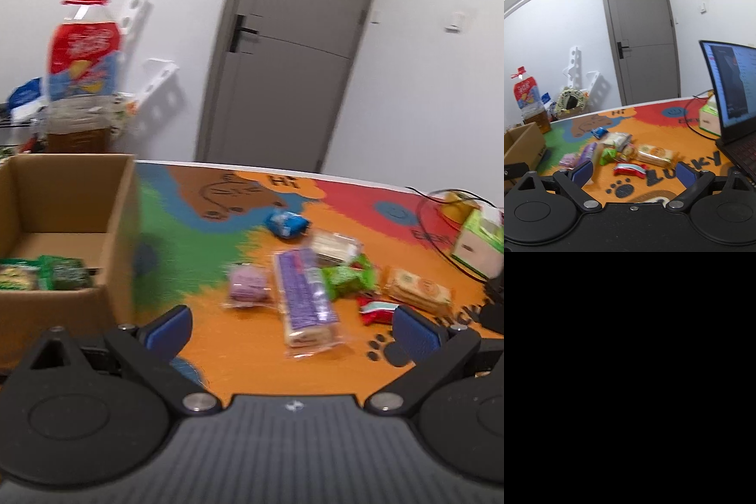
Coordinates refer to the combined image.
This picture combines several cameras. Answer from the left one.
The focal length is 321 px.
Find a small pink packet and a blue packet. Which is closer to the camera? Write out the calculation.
Small pink packet: at (249, 286), depth ≈ 28.8 cm
Blue packet: at (286, 221), depth ≈ 39.4 cm
Comparison: 28.8 < 39.4
Answer: small pink packet
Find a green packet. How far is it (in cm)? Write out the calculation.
Position in the image: (348, 279)
Edge pixels: (345, 263), (356, 294)
Size in the image = sqrt((356 - 345)^2 + (294 - 263)^2) = 33 px
Physical size ≈ 3.5 cm
Depth = focal length * physical size / size in the image = 321 * 3.5 / 33 = 34.0 cm
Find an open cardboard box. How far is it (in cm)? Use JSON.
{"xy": [116, 221], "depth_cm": 19.0}
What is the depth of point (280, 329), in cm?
28.2
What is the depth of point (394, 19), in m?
1.391
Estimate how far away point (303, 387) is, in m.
0.235
